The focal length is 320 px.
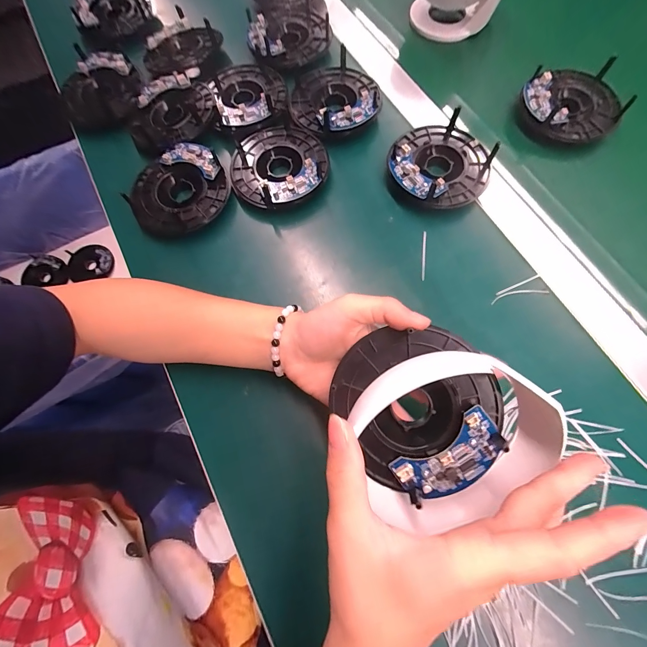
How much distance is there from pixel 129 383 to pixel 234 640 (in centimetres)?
56.2

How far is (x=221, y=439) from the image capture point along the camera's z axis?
0.281 m

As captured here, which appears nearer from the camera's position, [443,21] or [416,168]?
[416,168]

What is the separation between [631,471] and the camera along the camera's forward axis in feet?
0.810

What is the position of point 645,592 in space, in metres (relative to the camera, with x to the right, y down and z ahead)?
(0.227, 0.190, 0.224)

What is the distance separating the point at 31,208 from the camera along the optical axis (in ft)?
2.122

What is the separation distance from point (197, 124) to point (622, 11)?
1030mm

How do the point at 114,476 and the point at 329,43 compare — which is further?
the point at 329,43

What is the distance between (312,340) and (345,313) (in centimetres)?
3.0

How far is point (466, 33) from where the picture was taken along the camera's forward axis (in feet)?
1.313

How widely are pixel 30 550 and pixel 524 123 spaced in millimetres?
544

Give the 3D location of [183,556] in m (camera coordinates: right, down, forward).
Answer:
(-0.127, 0.211, 0.288)

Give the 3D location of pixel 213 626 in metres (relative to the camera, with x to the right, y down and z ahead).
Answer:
(-0.093, 0.256, 0.269)

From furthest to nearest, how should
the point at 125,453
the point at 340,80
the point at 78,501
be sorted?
1. the point at 340,80
2. the point at 125,453
3. the point at 78,501

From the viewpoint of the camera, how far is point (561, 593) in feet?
0.739

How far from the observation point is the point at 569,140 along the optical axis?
1.113ft

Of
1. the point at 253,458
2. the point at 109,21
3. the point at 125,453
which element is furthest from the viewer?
the point at 109,21

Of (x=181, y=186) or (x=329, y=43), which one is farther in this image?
(x=329, y=43)

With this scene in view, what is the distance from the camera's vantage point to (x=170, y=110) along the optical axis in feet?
1.198

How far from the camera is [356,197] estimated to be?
324 millimetres

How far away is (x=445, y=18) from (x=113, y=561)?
672 mm

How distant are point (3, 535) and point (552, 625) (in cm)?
34.7

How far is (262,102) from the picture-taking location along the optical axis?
0.343 metres
